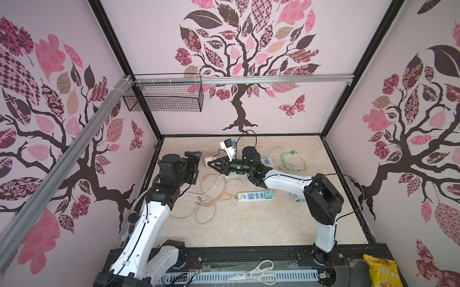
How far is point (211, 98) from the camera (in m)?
1.064
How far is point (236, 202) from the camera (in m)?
0.919
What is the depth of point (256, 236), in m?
0.815
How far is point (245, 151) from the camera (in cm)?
67.6
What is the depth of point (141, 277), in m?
0.408
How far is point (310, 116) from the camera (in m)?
1.186
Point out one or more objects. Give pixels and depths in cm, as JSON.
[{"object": "yellow snack bag", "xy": [383, 272], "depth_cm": 67.9}, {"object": "aluminium frame bar", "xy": [120, 88], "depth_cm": 81.1}, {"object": "black wire basket", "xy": [181, 92], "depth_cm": 96.8}, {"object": "white handled scissors", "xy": [261, 272], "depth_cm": 71.9}, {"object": "black mounting rail", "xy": [295, 258], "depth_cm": 75.9}, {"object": "white slotted cable duct", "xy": [208, 278], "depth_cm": 71.2}]
